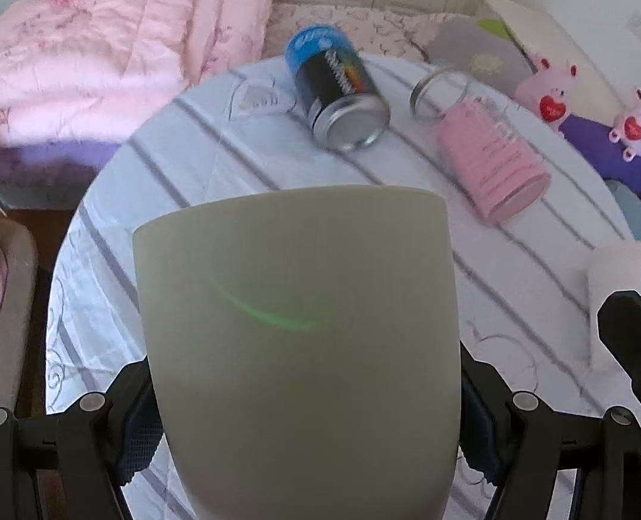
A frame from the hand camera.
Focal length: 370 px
| white roll position in the image | (619, 279) |
| the grey-beige cup seen at (297, 374) range from camera (millimetres) | 62 |
